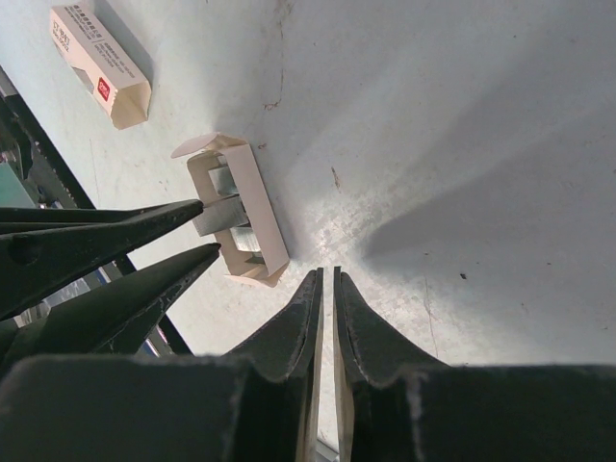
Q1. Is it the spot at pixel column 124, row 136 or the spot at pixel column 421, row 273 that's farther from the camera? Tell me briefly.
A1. The spot at pixel column 124, row 136.

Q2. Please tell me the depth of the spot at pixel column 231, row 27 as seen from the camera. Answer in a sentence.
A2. I'd say 14.8 centimeters.

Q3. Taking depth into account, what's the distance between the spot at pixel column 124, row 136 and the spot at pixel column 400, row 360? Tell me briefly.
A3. Just about 23.0 centimeters.

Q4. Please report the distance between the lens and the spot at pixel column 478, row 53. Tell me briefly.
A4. 9.5 centimeters or so.

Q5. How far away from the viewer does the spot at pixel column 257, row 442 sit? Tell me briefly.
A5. Approximately 3.9 centimeters.

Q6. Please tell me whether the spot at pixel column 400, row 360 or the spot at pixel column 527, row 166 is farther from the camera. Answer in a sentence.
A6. The farther one is the spot at pixel column 527, row 166.

